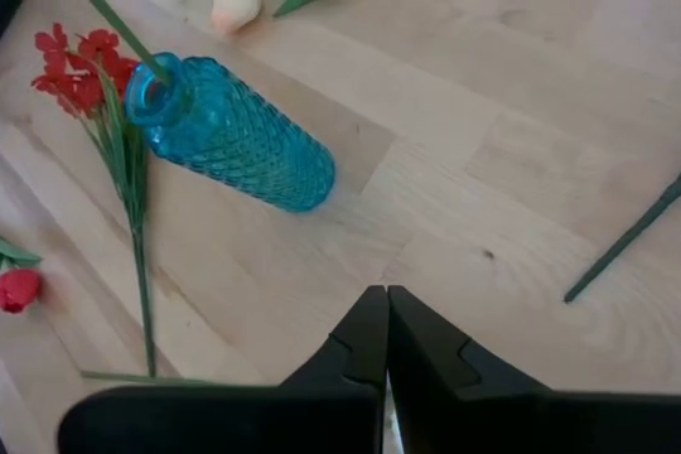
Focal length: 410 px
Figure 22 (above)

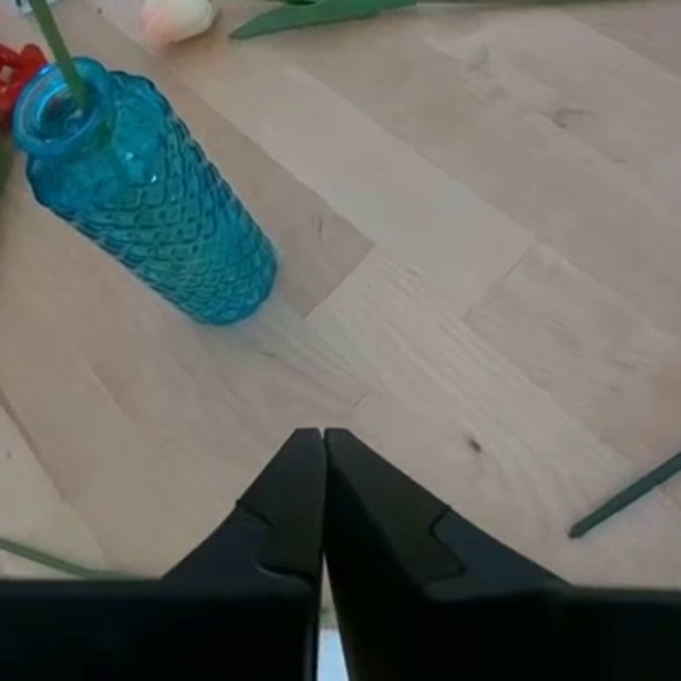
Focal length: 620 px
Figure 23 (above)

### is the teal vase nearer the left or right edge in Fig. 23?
Left.

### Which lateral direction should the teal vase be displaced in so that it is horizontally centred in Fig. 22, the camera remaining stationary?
Right.

